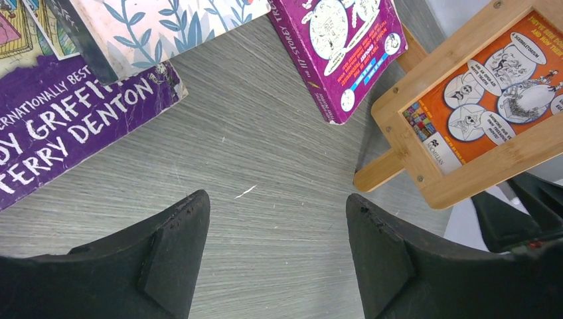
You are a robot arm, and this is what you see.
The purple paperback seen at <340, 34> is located one hundred eighty-nine millimetres from the end effector's fingertips.
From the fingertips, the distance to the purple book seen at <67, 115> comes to one hundred fourteen millimetres.
